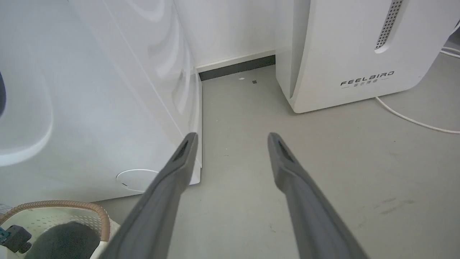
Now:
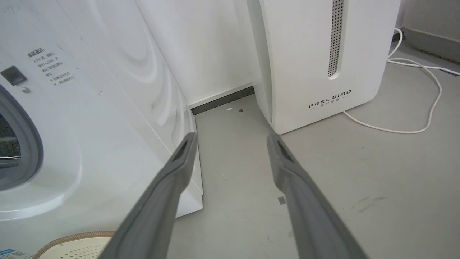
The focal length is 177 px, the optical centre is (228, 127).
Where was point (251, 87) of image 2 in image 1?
[273, 56]
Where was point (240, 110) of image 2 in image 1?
[254, 81]
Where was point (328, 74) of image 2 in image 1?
[376, 45]
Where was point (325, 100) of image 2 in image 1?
[362, 79]
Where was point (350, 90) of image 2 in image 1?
[392, 72]
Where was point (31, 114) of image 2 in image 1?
out of view
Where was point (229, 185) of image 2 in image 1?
[232, 161]
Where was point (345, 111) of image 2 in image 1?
[378, 97]
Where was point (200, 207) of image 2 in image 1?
[197, 181]
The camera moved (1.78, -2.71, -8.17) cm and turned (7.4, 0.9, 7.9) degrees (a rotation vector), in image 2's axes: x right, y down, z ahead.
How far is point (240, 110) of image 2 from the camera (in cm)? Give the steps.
Match in image 1: (254, 81)
Lens distortion: small
Without the rotation = (254, 81) rotated by (-7.4, -0.9, -7.9) degrees = (246, 102)
Parallax in y = 102 − 110 = -8 px, too small to triangulate
Depth by eye ≈ 83.1 cm
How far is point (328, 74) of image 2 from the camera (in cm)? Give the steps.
Match in image 1: (376, 45)
Lens distortion: too large to triangulate
Depth by eye ≈ 49.9 cm
